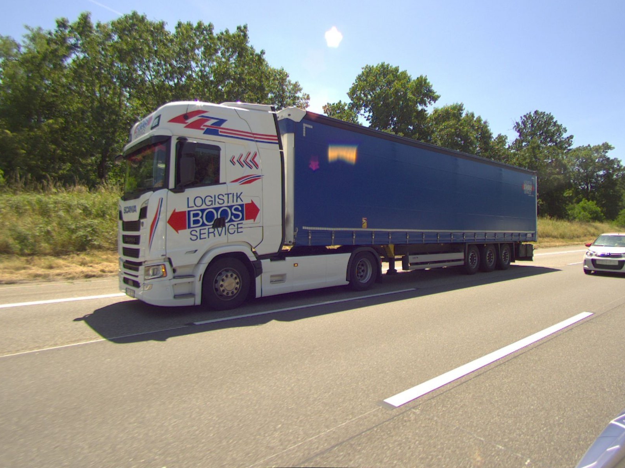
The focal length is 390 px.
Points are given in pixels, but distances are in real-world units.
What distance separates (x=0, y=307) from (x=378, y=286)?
8.09 m

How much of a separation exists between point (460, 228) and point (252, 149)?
7.87 meters

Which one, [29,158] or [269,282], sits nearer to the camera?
[269,282]

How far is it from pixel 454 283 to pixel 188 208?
7353 mm

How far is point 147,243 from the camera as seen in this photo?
324 inches

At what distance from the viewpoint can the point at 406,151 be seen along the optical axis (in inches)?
421

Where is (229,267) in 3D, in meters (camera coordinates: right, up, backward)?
(-1.54, -0.59, -7.18)

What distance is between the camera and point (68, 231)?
1357 cm

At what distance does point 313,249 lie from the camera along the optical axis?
10.2 m

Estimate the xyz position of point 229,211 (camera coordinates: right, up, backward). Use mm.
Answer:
(-1556, 397, -7230)

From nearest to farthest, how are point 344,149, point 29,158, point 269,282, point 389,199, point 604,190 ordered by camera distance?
point 269,282 → point 344,149 → point 389,199 → point 29,158 → point 604,190

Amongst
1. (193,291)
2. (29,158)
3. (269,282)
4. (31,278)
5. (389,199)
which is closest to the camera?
(193,291)

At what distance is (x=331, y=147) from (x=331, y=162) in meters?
0.33

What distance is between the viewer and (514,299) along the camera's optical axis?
824 centimetres

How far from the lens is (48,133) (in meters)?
24.7

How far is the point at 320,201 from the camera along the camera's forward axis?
8633 mm

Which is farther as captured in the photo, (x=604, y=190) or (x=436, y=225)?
(x=604, y=190)

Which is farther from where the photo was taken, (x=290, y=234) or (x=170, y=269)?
(x=290, y=234)

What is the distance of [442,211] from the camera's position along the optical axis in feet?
39.0

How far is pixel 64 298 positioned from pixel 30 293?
1024mm

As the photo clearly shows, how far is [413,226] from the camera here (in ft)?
35.7

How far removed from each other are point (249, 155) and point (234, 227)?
1407 mm

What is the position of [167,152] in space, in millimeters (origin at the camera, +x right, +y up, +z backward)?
(-2910, 1584, -7771)
